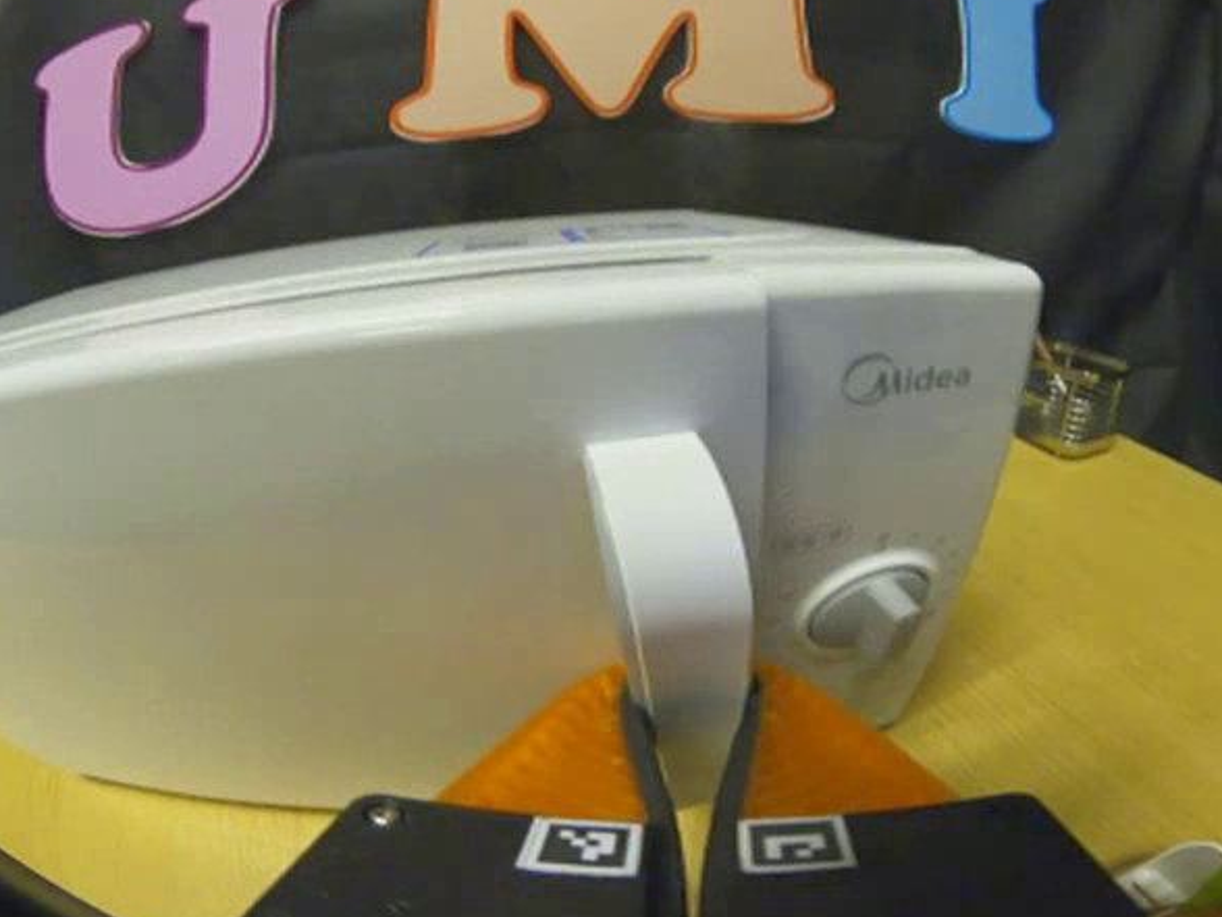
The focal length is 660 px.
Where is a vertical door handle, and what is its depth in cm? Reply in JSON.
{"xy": [670, 564], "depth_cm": 10.7}
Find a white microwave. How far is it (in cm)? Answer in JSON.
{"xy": [279, 498], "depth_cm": 11.0}
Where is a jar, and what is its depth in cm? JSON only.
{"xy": [1067, 400], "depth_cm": 47.8}
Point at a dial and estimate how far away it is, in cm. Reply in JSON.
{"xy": [863, 610], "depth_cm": 16.8}
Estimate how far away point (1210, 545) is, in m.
0.351
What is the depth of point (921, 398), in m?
0.145
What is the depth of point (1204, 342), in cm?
68.0
